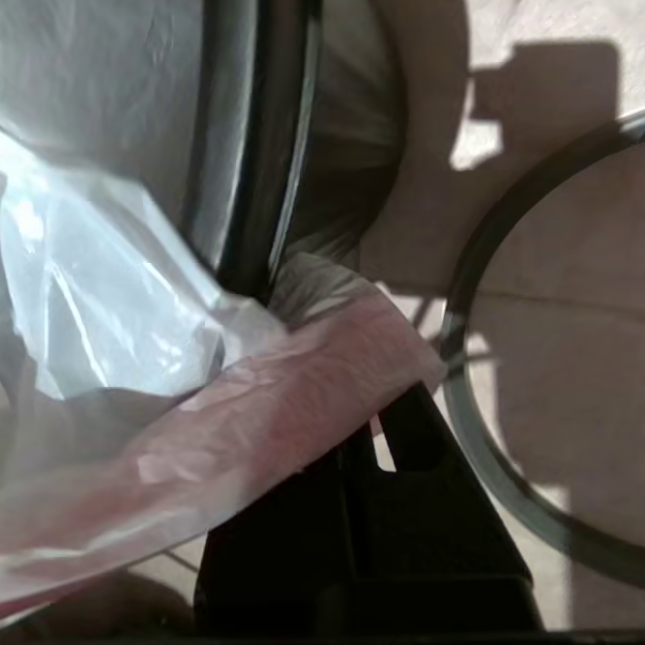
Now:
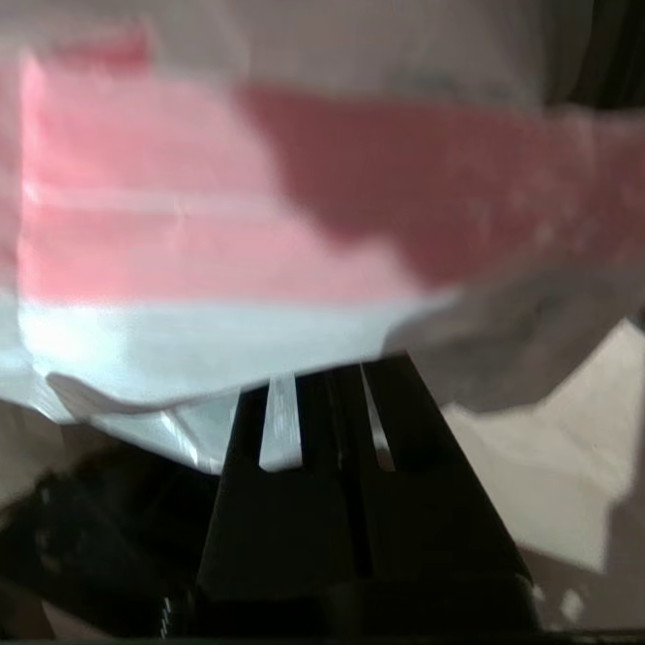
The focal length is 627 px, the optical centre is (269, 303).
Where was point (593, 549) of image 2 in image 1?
out of view
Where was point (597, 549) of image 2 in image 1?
out of view
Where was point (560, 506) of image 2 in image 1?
out of view
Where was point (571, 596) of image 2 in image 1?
out of view
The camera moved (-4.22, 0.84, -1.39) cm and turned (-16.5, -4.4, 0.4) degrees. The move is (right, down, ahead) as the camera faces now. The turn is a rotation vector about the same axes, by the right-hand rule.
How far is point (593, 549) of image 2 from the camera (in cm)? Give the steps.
Match in image 1: out of view, so can't triangulate
Estimated depth ≈ 47.7 cm
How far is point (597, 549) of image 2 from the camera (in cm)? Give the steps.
Match in image 1: out of view, so can't triangulate
Estimated depth ≈ 47.6 cm
